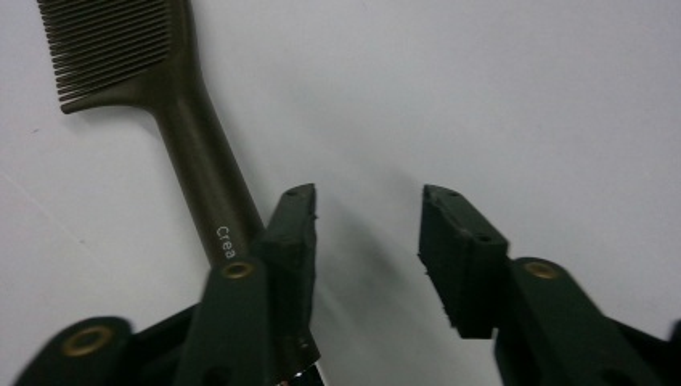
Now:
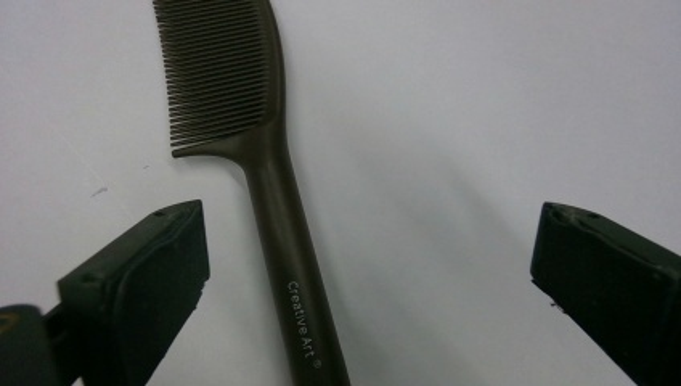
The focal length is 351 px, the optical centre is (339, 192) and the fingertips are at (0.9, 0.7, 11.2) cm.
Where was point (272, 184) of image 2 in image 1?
[184, 121]
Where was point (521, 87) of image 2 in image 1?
out of view
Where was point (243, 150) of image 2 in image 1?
[147, 91]
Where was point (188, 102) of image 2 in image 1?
[75, 50]
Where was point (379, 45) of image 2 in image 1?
out of view
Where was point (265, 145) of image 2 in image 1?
[173, 79]
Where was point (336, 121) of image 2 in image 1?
[261, 54]
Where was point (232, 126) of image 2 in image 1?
[131, 69]
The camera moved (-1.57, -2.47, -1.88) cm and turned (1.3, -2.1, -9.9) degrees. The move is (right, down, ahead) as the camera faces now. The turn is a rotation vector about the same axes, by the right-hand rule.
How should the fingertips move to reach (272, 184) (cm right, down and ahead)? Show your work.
In image 1: (184, 121)
Lens distortion: small
With the camera's turn undone = (184, 121) rotated by (-1.3, 2.1, 9.9) degrees = (213, 106)
Disparity in y = 106 - 184 = -78 px
Pixels from centre = 106 - 192 = -86 px
Depth = (focal length * move down - pixels from centre * move ahead) / disparity = (351 * (-2.47) - (-86) * (-1.88)) / (-78) = (-866.97 - 161.68) / (-78) = -1028.65 / (-78) = 13.2 cm
Right of the camera = (x - centre x) * depth / focal length = (272 - 339) * 13.2 / 351 = -2.5 cm
Down from the camera = (y - centre y) * depth / focal length = (184 - 192) * 13.2 / 351 = -0.3 cm
Offset = (right, down, depth) - fingertips = (-2.5, -0.3, 13.2) - (0.9, 0.7, 11.2) = (-3.4, -1.0, 2.0) cm
Between the fingers? no
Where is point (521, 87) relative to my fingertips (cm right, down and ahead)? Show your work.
In image 1: out of view, so can't triangulate
Estimated depth ~ 17.9 cm
Right of the camera = (x - centre x) * depth / focal length = (521 - 339) * 17.9 / 351 = 9.3 cm
Down from the camera = (y - centre y) * depth / focal length = (87 - 192) * 17.9 / 351 = -5.4 cm
Offset = (right, down, depth) - fingertips = (9.3, -5.4, 17.9) - (0.9, 0.7, 11.2) = (8.4, -6.1, 6.7) cm
Between the fingers? no
